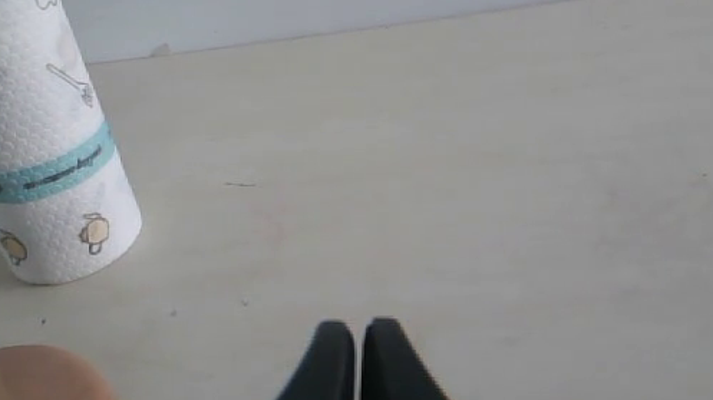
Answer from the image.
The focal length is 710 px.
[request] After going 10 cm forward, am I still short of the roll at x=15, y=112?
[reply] Yes.
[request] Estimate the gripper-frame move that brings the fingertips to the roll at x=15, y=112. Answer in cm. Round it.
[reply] 18 cm left, 2 cm down and 26 cm forward.
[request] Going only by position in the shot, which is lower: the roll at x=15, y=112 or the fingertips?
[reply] The fingertips.
